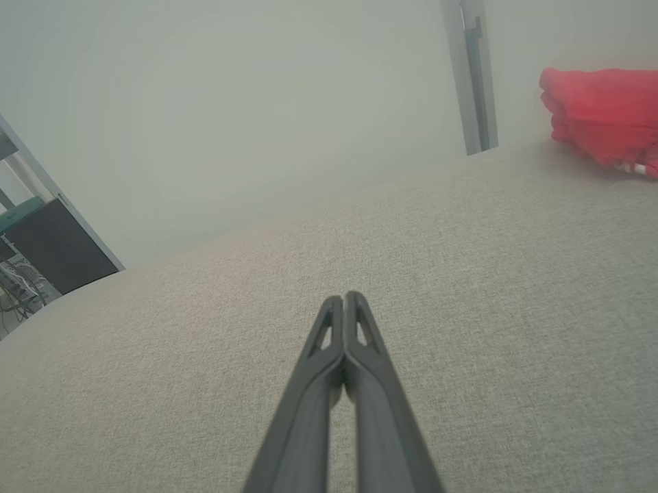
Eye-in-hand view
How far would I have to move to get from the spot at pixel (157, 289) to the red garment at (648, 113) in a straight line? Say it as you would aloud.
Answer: Fifty-six centimetres
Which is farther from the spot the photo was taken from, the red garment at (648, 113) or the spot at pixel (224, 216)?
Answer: The spot at pixel (224, 216)
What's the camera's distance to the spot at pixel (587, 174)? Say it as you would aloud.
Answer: Thirty centimetres
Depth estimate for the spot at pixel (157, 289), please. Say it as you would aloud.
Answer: Forty-seven centimetres
